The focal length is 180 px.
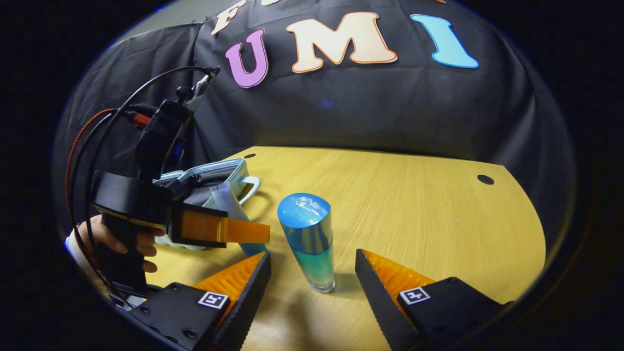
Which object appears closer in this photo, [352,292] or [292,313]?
[292,313]

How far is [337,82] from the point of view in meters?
0.520

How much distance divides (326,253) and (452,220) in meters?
0.268

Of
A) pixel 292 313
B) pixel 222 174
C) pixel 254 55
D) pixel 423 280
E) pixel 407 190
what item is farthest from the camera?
pixel 254 55

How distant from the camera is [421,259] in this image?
18.2 cm

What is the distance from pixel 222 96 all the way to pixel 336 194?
0.849 m

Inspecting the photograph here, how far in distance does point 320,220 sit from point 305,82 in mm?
629

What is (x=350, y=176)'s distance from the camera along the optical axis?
1.474 ft

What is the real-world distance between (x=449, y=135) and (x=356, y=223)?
47.4cm

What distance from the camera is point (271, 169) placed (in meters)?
0.565

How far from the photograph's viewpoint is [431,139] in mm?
470

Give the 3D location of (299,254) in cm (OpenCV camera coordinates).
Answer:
(-0.9, 6.5, 11.6)

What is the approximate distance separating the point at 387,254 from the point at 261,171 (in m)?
0.476

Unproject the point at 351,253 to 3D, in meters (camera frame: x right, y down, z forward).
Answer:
(0.058, 0.127, 0.224)

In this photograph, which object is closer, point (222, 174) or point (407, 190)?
point (407, 190)

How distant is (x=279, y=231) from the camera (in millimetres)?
292

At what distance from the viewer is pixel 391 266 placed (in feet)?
0.348

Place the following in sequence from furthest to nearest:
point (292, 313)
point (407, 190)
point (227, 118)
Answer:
point (227, 118) → point (407, 190) → point (292, 313)

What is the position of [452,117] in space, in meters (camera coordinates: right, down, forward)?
(0.451, -0.219, 0.393)

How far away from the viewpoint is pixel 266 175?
527mm

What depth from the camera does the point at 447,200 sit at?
0.283m

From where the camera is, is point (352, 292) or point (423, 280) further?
point (352, 292)

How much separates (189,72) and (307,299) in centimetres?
137.6
